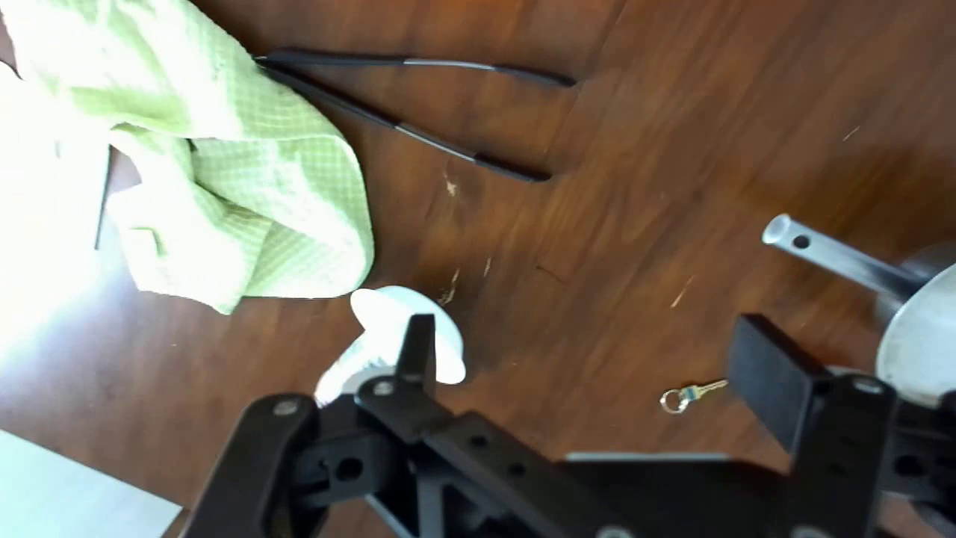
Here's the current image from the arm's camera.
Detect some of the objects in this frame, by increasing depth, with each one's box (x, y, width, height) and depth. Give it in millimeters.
- green checkered cloth: [0, 0, 373, 314]; 519 mm
- small key: [659, 379, 69, 36]; 596 mm
- white paper sheet: [0, 430, 181, 108]; 743 mm

